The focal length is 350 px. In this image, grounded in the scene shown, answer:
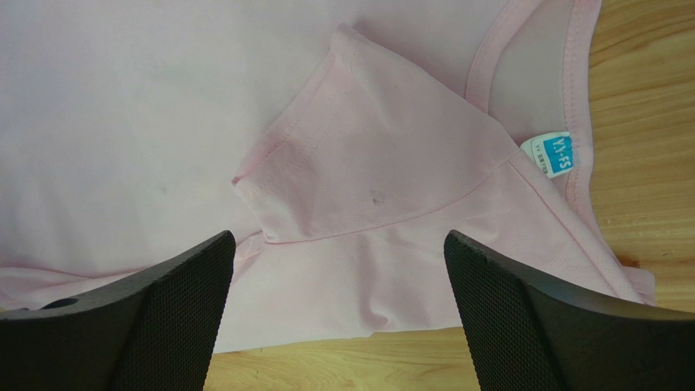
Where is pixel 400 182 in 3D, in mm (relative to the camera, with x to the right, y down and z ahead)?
(39, -8, 239)

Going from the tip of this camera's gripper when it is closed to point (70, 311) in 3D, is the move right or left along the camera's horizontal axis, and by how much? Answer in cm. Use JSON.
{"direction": "left", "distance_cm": 5.2}

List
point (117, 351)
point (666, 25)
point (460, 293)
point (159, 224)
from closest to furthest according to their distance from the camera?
1. point (117, 351)
2. point (460, 293)
3. point (666, 25)
4. point (159, 224)

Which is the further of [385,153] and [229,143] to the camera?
[229,143]

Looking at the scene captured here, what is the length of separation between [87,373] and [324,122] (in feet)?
0.67

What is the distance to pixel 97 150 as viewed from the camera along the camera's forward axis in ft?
1.03

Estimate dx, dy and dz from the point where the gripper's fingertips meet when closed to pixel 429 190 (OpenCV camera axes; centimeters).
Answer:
(5.8, -2.0, 8.4)

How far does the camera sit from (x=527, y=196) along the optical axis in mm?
216

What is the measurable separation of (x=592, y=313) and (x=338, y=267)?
21.1 centimetres

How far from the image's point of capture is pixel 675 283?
202 millimetres

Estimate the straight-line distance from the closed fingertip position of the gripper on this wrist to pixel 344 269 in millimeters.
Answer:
121

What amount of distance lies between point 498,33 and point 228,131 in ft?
0.65

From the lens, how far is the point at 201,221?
0.29m

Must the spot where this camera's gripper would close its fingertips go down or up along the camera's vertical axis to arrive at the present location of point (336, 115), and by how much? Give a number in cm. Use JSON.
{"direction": "up", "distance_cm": 7.2}

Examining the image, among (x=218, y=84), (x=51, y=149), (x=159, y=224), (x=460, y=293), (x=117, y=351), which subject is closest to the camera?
(x=117, y=351)

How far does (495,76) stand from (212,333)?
202 millimetres

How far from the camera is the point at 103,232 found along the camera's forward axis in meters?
0.33

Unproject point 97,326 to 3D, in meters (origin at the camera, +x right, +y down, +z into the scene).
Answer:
(-0.047, 0.025, 0.066)

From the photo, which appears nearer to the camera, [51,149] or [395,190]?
[395,190]

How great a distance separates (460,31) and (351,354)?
24.4 cm

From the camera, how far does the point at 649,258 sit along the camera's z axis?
20.3 cm

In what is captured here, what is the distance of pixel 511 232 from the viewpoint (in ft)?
0.73

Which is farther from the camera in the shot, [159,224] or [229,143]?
[159,224]

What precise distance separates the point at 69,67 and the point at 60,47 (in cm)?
1.8

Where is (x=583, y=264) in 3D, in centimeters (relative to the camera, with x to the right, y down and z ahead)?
(14.8, 4.3, 21.4)

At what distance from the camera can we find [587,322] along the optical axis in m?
0.06

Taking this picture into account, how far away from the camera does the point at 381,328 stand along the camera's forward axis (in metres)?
0.26
